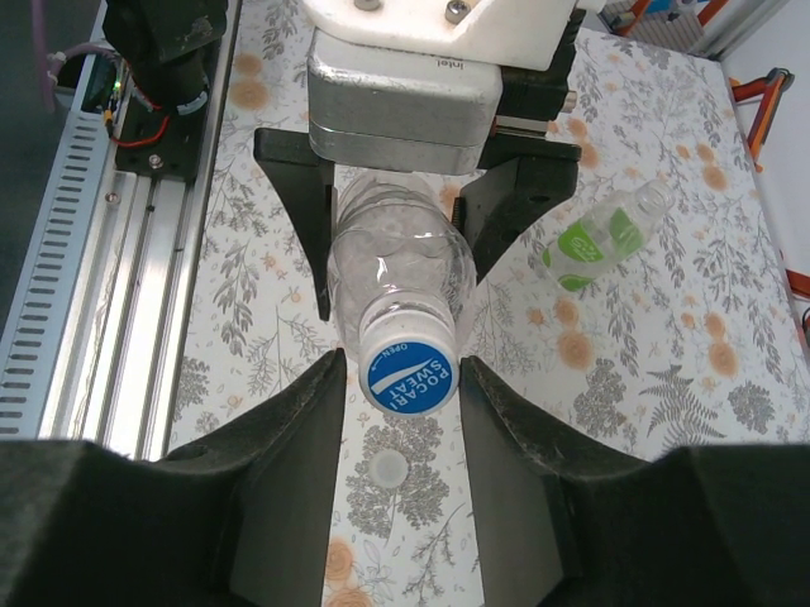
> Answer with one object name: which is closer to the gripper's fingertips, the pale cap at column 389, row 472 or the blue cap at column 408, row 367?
The blue cap
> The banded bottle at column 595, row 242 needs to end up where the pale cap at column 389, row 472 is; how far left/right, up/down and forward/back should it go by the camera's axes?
18.6cm to the left / 19.7cm down / 3.7cm back
